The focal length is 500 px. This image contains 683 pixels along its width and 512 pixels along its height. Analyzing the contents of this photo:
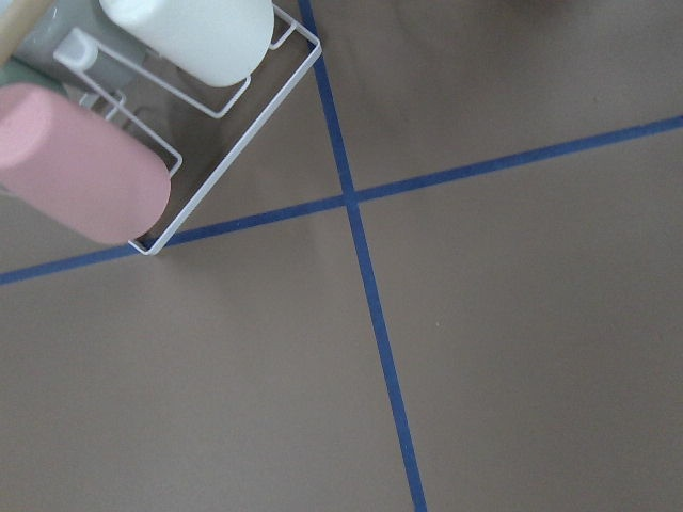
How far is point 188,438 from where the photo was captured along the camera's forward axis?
399mm

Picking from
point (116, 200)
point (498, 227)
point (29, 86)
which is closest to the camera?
point (29, 86)

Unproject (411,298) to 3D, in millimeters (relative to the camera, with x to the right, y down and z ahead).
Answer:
(55, 31, 390)

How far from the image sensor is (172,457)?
0.400 metres

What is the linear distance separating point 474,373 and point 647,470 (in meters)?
0.153

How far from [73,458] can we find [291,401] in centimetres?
18.6

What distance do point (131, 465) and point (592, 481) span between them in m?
0.365

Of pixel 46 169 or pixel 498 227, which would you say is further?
pixel 498 227

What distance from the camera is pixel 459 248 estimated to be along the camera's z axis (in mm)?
388

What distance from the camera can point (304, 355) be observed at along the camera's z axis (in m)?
0.395

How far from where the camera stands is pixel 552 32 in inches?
15.13

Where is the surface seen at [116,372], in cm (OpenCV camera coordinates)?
(-18.2, 9.2, 40.2)

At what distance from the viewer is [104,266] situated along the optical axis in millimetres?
402

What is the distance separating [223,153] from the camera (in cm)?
39.8

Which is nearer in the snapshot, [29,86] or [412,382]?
[29,86]

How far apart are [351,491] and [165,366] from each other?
0.178m

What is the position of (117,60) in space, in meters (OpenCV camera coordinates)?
(-0.138, -0.122, 0.305)

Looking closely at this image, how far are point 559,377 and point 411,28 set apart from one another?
0.972 ft

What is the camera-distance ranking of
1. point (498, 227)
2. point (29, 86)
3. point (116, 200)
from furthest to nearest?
1. point (498, 227)
2. point (116, 200)
3. point (29, 86)

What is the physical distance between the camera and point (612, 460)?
1.258 feet

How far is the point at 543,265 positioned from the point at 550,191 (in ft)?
0.188

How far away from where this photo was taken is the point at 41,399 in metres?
0.405

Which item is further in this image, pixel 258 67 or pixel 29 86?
pixel 258 67
